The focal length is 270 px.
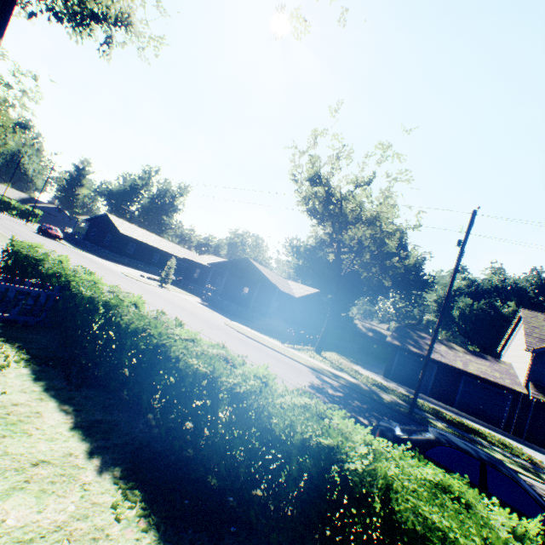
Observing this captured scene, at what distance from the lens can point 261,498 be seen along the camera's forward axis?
3875 mm

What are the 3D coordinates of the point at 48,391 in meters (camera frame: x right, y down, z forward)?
(-4.31, 2.29, 5.26)

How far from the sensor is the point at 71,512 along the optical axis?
10.6 ft

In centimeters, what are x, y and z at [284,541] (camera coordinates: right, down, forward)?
(18, 389, 394)

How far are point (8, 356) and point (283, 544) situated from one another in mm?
6477

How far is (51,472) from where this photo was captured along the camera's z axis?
11.9 ft

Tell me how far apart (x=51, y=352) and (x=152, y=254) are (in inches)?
1755

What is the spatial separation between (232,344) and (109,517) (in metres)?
12.3

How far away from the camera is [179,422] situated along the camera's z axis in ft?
16.0

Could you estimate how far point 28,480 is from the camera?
3395 millimetres

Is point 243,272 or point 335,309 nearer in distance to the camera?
point 243,272

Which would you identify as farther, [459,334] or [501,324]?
[459,334]

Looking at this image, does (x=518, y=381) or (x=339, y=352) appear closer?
(x=518, y=381)

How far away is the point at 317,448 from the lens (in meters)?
3.70

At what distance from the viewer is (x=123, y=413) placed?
5.45 m

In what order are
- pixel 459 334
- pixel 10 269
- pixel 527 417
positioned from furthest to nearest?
pixel 459 334 > pixel 527 417 > pixel 10 269

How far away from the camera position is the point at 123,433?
16.0 feet

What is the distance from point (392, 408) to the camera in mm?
14625

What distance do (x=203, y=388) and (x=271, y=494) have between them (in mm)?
1902

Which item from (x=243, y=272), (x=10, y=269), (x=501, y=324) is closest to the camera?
(x=10, y=269)

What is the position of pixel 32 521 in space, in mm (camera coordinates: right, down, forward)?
(-2613, 2715, 2971)

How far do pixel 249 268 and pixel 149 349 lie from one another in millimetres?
26410

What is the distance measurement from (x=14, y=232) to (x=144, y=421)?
3604 cm
